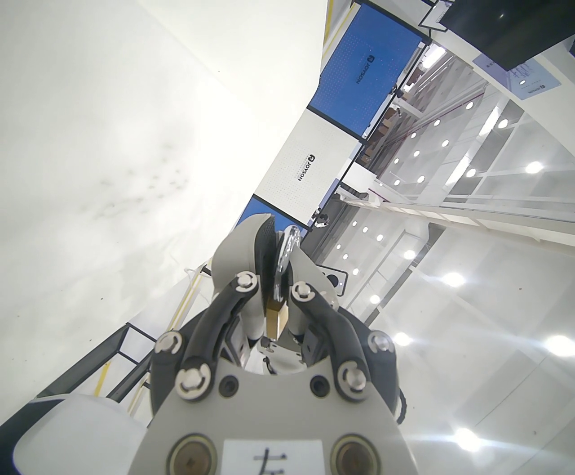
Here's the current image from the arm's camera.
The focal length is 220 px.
Given 1 metre, is point 414,48 nearer the camera than that? Answer yes or no.
Answer:
No
Does point 455,378 sit beyond the 2 metres mark from the camera? Answer yes or no.
Answer:
Yes
Guess how far the lock @ 274,320 is from the lens. [metres]
Answer:
Approximately 0.12 metres.
How do point 436,168 and point 329,40 compare, which is closer to the camera?
Answer:
Going with point 329,40.
Check: point 68,432 nearer than 0.23 metres to camera? Answer yes or no.
Answer:
No
